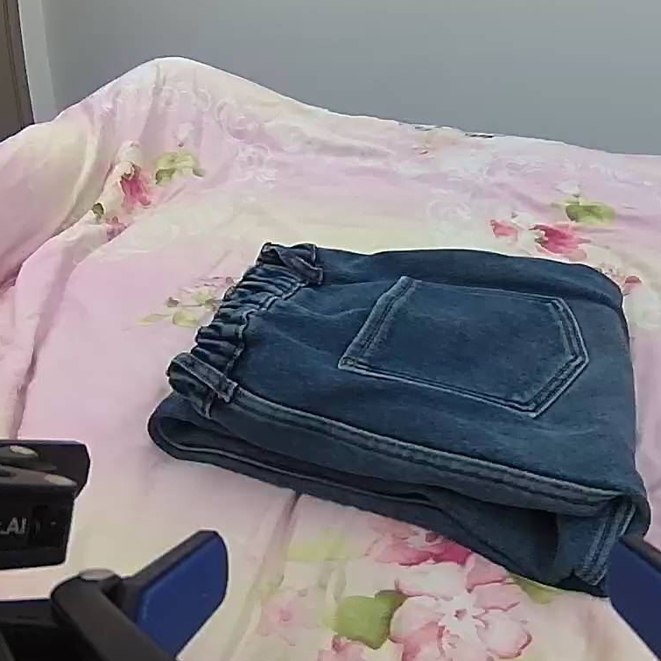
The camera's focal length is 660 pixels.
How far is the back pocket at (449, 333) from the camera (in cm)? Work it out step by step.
True span ≈ 14.7 cm
Edges: (369, 314), (584, 366)
Apparent span = √((584 − 369)² + (366 − 314)²) = 221 px
Distance from the camera = focal length × true span / apparent span = 660 × 14.7 / 221 = 43.9 cm
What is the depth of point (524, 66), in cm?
191.6
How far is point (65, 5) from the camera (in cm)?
252.7
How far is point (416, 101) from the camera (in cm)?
213.0
